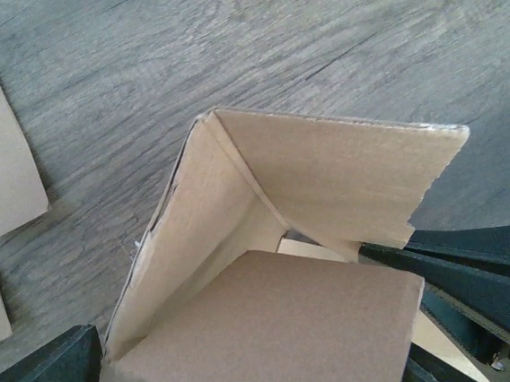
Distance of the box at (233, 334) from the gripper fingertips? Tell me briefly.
Straight-line range from the fingertips to the box at (233, 334): 1 centimeter.

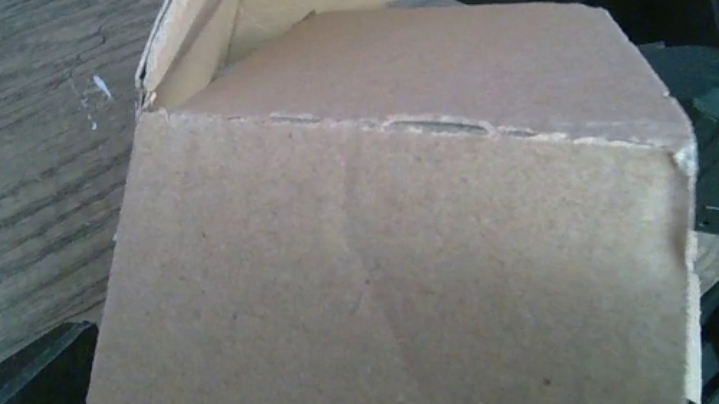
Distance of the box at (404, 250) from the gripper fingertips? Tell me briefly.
Straight-line range from the fingertips to the box at (404, 250): 5 centimeters.

